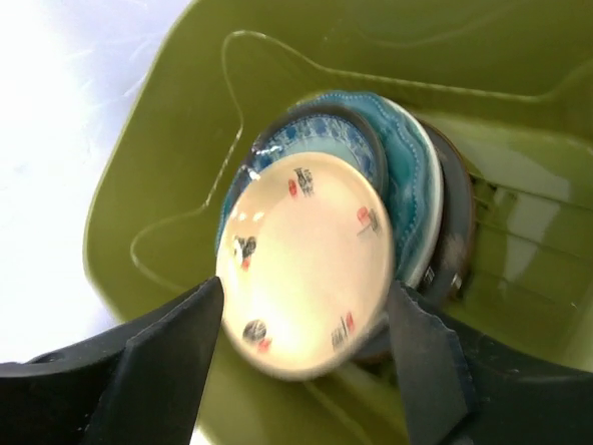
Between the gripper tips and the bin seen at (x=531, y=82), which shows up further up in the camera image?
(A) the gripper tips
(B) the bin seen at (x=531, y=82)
(B) the bin seen at (x=531, y=82)
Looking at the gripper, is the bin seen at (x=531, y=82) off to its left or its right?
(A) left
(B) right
(B) right
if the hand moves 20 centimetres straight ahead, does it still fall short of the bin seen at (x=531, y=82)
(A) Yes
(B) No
(B) No
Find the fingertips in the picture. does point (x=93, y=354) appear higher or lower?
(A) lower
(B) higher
(A) lower
